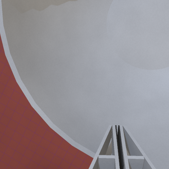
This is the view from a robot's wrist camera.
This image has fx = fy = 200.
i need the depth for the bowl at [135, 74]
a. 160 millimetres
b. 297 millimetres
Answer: a
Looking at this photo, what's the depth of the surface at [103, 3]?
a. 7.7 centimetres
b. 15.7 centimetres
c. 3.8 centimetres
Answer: b
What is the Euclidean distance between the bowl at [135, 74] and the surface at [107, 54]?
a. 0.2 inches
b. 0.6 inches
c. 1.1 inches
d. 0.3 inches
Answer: c
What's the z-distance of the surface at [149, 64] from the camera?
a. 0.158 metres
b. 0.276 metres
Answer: a
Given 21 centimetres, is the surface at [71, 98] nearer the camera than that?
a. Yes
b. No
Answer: a
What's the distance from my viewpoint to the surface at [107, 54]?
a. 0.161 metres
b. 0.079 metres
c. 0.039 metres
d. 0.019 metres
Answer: a
